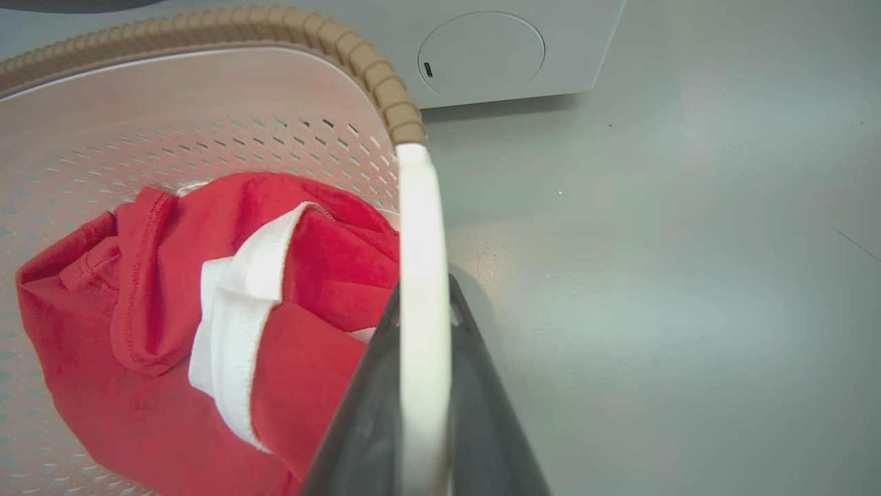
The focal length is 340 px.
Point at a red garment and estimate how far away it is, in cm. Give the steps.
Location: (108, 286)
Edge pixels: (115, 472), (256, 173)
Size in the image = sqrt((256 - 115)**2 + (472 - 173)**2) = 331 px
Actual size ~ 17.8 cm
Depth = focal length * actual size / size in the image = 340 * 17.8 / 331 = 18.3 cm
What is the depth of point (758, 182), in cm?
20.0
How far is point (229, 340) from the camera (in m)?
0.132
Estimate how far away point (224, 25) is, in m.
0.114
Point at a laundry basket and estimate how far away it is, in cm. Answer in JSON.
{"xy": [188, 98], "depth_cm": 15.1}
